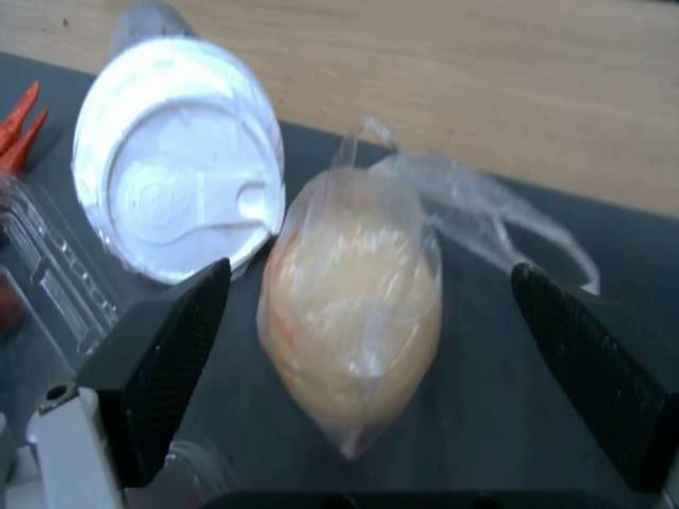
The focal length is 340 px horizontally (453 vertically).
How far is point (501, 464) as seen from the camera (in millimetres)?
147

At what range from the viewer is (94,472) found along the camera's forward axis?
0.057m

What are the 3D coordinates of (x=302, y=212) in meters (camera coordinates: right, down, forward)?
(-0.016, -0.014, 0.144)

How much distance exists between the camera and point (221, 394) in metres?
0.159

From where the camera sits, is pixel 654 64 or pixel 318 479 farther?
pixel 654 64

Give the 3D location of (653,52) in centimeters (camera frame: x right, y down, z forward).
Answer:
(28.3, -13.8, 30.7)

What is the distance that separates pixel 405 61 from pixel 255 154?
198mm

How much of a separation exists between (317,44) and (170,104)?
0.215 metres

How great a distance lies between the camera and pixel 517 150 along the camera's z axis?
9.69 inches

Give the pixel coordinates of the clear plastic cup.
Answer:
[177,155]

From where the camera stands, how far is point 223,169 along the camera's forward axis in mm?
151

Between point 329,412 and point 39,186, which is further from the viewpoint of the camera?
point 39,186

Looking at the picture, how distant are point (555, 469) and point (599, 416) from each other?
0.270 feet

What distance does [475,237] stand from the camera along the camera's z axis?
0.497 feet

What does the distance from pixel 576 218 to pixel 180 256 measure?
228mm

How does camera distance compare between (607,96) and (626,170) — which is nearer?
(626,170)

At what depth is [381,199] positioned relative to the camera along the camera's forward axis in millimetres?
137

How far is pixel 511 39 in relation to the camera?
318 mm
